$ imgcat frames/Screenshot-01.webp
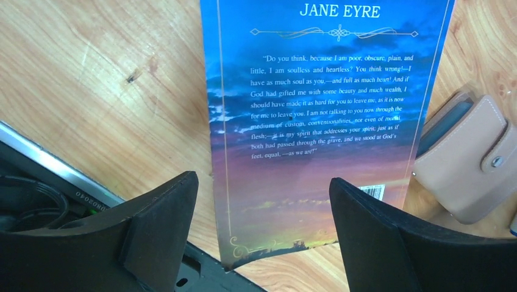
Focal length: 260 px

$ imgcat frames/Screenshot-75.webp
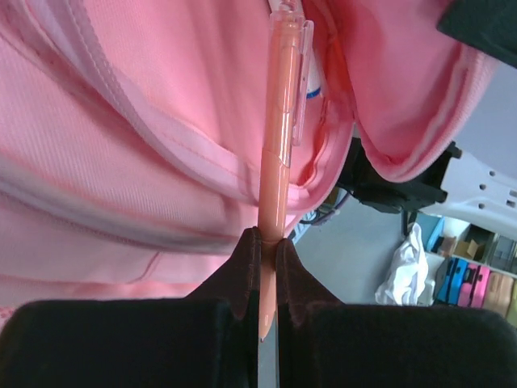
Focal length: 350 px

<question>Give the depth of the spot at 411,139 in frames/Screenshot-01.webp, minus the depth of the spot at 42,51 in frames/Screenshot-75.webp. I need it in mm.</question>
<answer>89 mm</answer>
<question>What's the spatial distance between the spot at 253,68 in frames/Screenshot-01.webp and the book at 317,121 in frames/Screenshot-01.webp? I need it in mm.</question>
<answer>51 mm</answer>
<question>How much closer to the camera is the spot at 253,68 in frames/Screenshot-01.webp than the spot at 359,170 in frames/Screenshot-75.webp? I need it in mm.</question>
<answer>234 mm</answer>
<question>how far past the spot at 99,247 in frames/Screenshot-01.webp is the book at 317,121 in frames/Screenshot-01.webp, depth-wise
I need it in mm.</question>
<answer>100 mm</answer>
